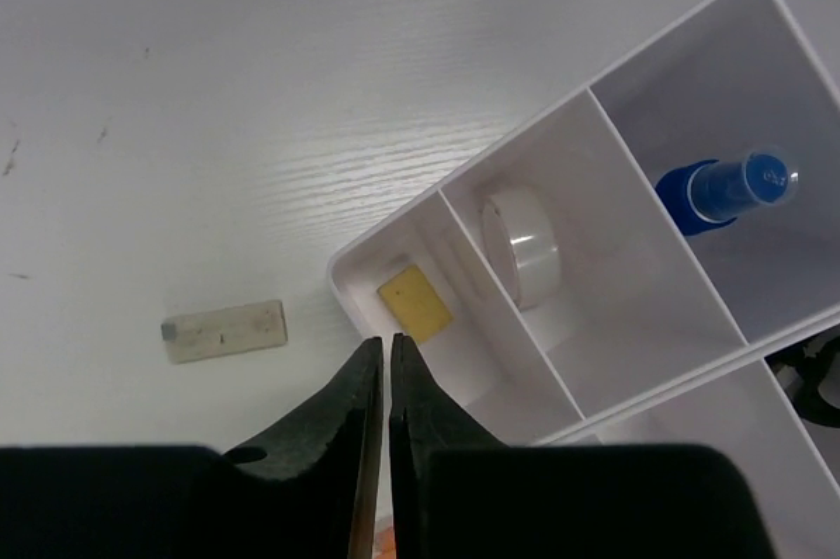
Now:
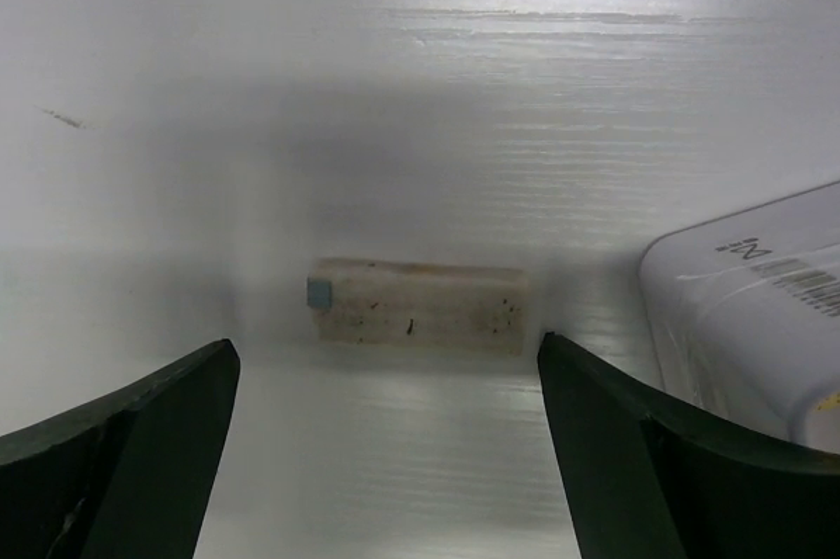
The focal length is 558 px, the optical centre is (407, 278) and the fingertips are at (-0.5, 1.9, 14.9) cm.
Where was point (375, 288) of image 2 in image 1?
[198, 321]
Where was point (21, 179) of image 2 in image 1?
out of view
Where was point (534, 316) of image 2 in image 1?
[287, 319]
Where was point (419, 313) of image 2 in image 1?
[224, 330]
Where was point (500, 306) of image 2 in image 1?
[265, 315]
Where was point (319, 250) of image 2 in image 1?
[169, 312]
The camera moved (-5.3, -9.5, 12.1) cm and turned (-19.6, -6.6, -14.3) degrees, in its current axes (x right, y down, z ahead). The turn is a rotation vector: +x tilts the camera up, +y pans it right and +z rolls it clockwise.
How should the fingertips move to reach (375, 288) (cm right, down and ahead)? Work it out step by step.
In image 1: (198, 321)
Lens distortion: small
Without the rotation = (198, 321) rotated by (19.6, 6.6, 14.3) degrees = (280, 84)
Shift in y = 84 − 288 = -204 px
Pixels from centre = 84 − 278 = -194 px
Depth = (focal length × move down − pixels from centre × move ahead) ÷ shift = (558 × (-9.5) − (-194) × 12.1) ÷ (-204) = (-5301 − (-2347.4)) ÷ (-204) = -2953.6 ÷ (-204) = 14.5 cm
Right of the camera = (x − centre x) × depth ÷ focal length = (375 − 407) × 14.5 ÷ 558 = -0.8 cm
Down from the camera = (y − centre y) × depth ÷ focal length = (288 − 278) × 14.5 ÷ 558 = 0.3 cm
Offset = (right, down, depth) − fingertips = (-0.8, 0.3, 14.5) − (-0.5, 1.9, 14.9) = (-0.3, -1.6, -0.4) cm
If I closed now, would that point be between the fingertips? maybe
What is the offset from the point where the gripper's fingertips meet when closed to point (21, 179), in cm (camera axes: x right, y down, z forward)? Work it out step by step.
In image 1: out of view, so can't triangulate
Depth by eye ≈ 14.2 cm
Right of the camera ≈ -10.0 cm
Down from the camera ≈ -2.6 cm
Offset = (right, down, depth) − fingertips = (-10.0, -2.6, 14.2) − (-0.5, 1.9, 14.9) = (-9.5, -4.5, -0.7) cm
If I closed now, would that point be between the fingertips? no
